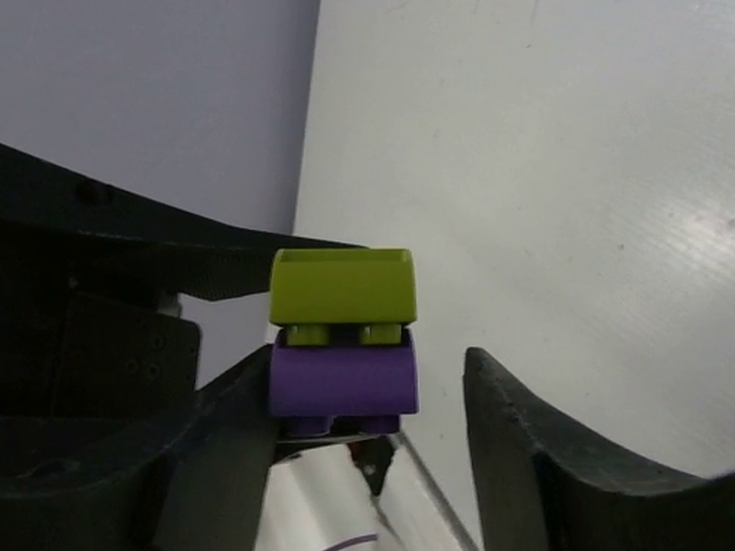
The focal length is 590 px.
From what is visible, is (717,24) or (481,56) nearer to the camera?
(717,24)

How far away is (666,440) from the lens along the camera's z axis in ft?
0.98

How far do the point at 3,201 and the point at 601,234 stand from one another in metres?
0.28

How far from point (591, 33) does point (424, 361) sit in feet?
0.97

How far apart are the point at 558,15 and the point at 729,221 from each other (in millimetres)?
165

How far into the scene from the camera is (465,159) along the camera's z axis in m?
0.44

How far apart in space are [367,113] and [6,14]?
0.38m

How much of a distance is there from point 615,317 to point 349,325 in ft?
0.79

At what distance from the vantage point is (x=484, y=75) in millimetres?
413

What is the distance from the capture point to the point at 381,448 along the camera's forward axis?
1.955ft

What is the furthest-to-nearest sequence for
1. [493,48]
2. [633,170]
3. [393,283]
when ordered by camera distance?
[493,48] → [633,170] → [393,283]

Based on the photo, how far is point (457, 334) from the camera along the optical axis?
46.9 cm

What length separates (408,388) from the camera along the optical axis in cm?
12.3

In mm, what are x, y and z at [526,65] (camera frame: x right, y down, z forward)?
(102, -135, 375)

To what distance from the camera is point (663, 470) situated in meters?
0.07

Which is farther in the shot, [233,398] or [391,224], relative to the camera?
[391,224]

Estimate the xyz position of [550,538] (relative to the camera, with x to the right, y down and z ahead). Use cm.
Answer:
(1.9, 2.8, 6.0)

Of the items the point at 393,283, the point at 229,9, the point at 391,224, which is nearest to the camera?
the point at 393,283

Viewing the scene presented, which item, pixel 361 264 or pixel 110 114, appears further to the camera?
pixel 110 114

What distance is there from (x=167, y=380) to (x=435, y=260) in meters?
0.32

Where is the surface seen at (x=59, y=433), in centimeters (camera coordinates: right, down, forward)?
(-7.3, 3.8, 14.2)

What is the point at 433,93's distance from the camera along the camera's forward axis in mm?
475

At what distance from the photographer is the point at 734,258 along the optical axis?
25.9 centimetres
